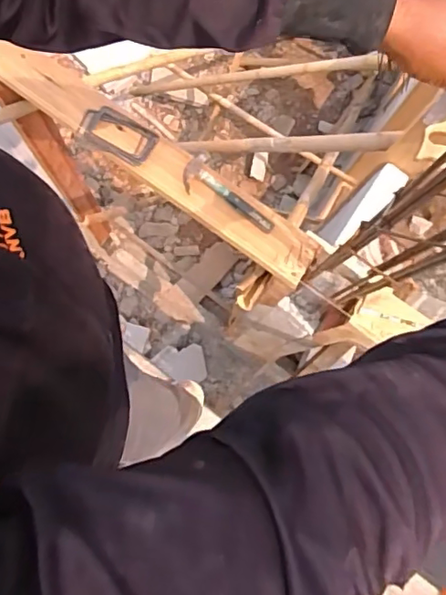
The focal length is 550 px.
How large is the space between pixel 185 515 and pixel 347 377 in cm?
14.0

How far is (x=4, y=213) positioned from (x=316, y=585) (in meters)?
0.255

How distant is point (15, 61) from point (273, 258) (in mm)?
720

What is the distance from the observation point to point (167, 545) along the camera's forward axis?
24.9 cm

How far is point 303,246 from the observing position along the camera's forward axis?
115.4 centimetres

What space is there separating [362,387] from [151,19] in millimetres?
265

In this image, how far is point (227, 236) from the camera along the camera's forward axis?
1146mm

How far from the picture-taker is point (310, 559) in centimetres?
29.1

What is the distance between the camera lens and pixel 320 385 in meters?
0.364

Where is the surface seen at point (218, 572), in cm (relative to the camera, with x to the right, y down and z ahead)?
(-0.2, 10.2, 25.2)

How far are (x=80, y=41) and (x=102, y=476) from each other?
276mm

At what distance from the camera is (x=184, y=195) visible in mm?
1142

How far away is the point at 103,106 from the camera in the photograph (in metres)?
1.136

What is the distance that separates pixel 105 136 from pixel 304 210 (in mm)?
859

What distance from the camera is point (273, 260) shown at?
1.136m

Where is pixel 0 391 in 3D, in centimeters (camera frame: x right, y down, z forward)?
(-10.7, 4.0, 28.3)

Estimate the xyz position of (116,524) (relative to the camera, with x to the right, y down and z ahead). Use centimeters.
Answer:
(-4.3, 8.4, 24.9)

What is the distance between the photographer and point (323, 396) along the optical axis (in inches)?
14.08
